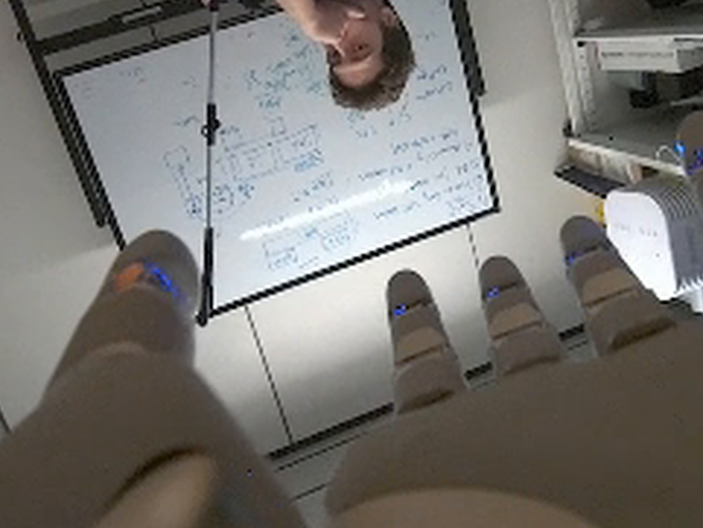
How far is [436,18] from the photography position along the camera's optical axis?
6.487 ft

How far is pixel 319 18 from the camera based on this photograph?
1.25 m

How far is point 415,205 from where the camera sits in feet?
7.05

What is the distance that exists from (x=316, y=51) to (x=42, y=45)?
2.526ft

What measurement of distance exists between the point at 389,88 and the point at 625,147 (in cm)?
95.3

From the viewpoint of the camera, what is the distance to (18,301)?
226.0 cm

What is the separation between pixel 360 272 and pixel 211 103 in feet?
3.70

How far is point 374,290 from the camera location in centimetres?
250.4

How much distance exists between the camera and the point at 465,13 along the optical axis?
1965mm

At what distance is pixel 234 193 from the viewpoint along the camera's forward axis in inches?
80.24

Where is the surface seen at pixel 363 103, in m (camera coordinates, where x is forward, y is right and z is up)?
(1.468, 0.032, 0.345)

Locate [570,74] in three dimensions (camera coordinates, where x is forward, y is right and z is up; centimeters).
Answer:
(216.4, 77.1, 61.3)

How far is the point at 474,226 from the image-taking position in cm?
250.0

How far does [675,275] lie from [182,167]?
1471 mm

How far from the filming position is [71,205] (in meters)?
2.20

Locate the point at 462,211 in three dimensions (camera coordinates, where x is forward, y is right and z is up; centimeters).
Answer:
(217.9, 38.6, 17.1)
